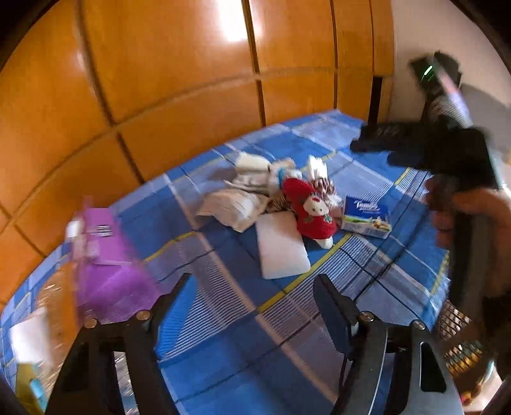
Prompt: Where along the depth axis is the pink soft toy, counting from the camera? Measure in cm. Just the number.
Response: 23.3

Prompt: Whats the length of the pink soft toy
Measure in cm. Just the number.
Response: 10.6

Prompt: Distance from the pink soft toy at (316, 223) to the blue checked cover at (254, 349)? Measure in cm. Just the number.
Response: 16.2

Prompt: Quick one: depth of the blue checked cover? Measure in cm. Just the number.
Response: 17.4

